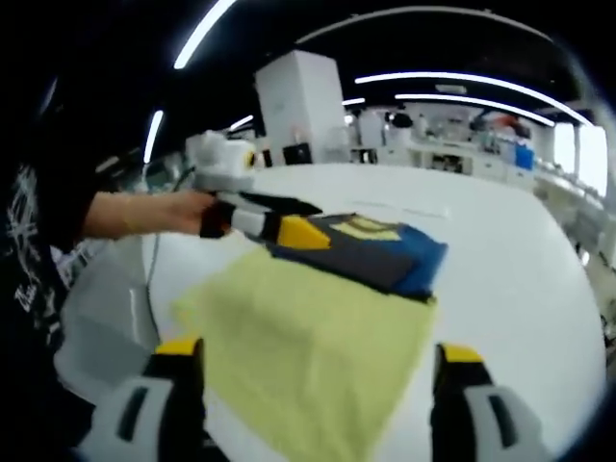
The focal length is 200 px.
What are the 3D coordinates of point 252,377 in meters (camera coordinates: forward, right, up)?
(0.180, -0.069, -0.139)

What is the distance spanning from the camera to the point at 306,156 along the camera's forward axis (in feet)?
8.657

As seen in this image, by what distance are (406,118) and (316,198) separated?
401.9 centimetres

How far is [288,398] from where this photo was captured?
0.156 meters

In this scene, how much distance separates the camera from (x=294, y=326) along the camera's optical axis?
237 millimetres

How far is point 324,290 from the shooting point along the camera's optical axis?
0.934 feet

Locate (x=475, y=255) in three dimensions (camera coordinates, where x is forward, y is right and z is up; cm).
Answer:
(28.2, 28.9, -1.1)

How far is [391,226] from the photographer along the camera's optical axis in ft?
1.323

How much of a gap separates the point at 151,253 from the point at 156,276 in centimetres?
21.3

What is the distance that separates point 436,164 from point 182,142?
673.6 cm

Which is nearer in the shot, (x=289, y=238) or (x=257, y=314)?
(x=289, y=238)

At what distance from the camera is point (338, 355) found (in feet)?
0.634

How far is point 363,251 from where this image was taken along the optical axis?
347 millimetres

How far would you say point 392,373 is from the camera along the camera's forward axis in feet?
0.533

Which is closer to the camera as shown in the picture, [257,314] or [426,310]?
[426,310]

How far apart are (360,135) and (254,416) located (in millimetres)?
2756

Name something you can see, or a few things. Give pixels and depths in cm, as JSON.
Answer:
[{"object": "yellow template", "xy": [308, 337], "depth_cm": 22.0}]

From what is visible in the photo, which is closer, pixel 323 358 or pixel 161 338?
pixel 323 358
